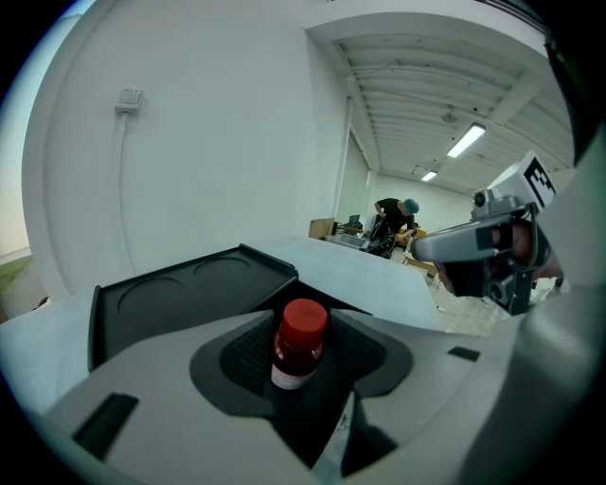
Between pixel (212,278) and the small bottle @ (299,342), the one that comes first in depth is the small bottle @ (299,342).
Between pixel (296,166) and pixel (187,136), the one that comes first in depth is pixel (187,136).
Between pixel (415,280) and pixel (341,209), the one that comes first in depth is pixel (415,280).
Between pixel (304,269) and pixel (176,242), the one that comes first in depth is pixel (304,269).
